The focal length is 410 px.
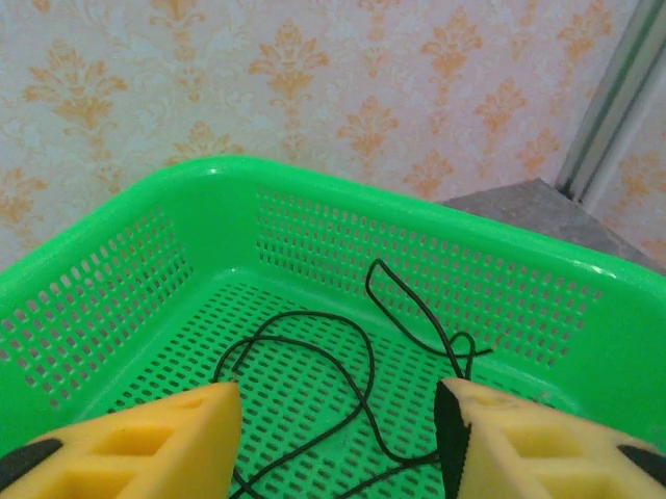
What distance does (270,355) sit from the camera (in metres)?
0.29

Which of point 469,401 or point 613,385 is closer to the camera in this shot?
point 469,401

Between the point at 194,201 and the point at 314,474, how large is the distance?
8.16 inches

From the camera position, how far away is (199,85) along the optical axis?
288 millimetres

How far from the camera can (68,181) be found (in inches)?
11.64

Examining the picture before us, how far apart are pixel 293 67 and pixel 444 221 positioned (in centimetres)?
16.0

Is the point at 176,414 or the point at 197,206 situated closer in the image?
the point at 176,414

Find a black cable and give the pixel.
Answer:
[355,364]

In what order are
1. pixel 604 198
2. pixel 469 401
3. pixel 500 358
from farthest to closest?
pixel 604 198 → pixel 500 358 → pixel 469 401

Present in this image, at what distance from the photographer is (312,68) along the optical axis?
0.31 meters

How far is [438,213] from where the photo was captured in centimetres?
26.9

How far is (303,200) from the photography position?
0.992 feet

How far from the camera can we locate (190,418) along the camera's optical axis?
7.4 centimetres

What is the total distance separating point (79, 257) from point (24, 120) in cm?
9.9

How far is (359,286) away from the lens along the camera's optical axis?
31.9 centimetres

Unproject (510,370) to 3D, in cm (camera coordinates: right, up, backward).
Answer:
(12.9, -8.5, -28.7)

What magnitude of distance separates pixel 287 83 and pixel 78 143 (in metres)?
0.15

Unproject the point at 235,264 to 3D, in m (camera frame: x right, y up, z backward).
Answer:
(-0.079, -0.012, -0.352)
